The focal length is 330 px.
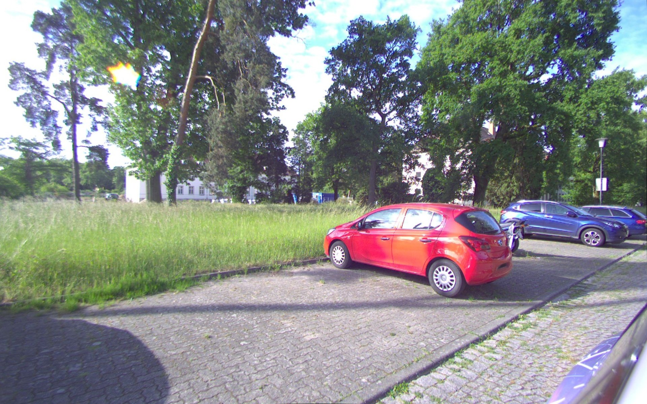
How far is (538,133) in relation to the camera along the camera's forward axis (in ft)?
99.0

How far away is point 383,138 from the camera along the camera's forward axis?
3334 cm

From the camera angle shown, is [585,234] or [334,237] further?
[585,234]

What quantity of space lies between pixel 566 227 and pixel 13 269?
15961 mm

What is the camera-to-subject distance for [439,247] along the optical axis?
5600 mm

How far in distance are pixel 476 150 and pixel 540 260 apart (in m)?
26.3

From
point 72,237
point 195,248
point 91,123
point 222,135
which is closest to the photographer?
point 72,237

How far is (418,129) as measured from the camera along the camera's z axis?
28.6m

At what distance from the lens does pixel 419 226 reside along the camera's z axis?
6095mm

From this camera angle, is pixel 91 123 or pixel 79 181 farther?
pixel 91 123

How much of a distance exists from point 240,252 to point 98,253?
2.61 m

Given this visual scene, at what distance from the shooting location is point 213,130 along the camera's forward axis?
21.1 meters

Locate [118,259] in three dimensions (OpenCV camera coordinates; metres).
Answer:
(-3.53, 1.03, 5.90)

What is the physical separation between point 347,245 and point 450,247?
2300mm

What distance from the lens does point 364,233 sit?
6.85m

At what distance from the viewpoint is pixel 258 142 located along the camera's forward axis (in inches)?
2112

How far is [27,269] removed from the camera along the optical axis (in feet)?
18.1

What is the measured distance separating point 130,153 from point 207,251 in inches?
873

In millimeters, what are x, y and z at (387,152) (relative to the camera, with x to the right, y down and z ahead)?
(6456, -4138, 31476)

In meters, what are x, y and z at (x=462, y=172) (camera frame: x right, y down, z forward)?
(14.82, -2.56, 34.66)

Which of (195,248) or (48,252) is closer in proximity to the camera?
(48,252)

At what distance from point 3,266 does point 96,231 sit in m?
1.37

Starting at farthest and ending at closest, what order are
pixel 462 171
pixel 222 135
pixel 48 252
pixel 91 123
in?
1. pixel 91 123
2. pixel 462 171
3. pixel 222 135
4. pixel 48 252
